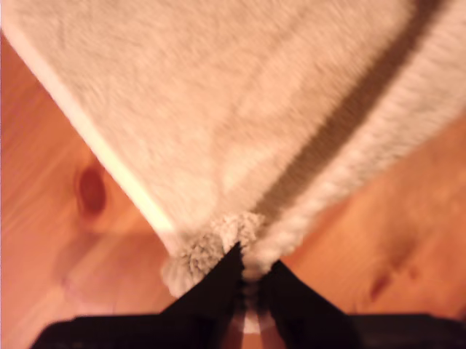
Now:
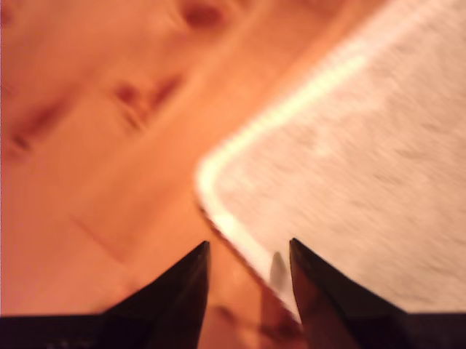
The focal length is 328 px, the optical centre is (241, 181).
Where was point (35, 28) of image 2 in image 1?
out of view
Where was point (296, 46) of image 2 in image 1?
out of view
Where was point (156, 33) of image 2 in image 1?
out of view
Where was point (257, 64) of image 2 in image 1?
out of view
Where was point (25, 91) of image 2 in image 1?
out of view
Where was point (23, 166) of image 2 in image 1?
out of view
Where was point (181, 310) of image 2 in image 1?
on the gripper
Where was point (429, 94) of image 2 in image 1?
out of view
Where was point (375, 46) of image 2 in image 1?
out of view
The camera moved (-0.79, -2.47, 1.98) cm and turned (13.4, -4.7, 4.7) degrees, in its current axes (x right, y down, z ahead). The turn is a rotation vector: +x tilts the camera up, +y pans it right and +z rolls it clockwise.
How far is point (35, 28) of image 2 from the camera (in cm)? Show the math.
In image 1: out of view, so can't triangulate
Estimated depth ≈ 22.7 cm
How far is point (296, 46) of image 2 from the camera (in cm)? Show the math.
In image 1: out of view, so can't triangulate
Estimated depth ≈ 20.4 cm
